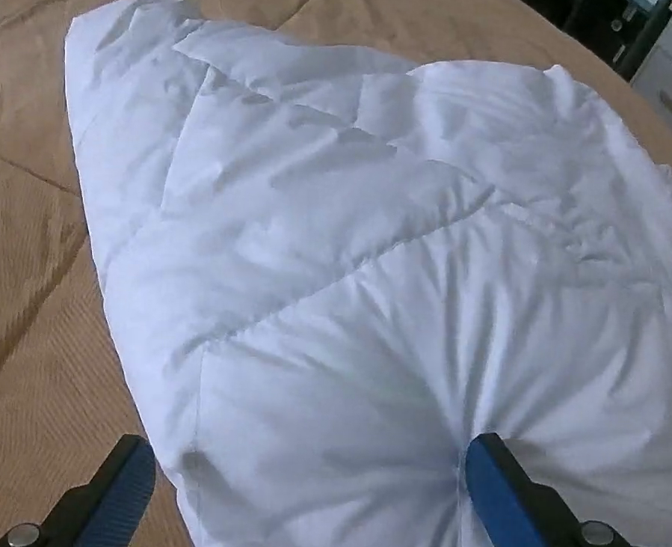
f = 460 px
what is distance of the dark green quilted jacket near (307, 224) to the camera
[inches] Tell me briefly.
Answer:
This photo doesn't show any dark green quilted jacket.
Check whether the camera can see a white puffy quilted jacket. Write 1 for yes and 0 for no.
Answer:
1
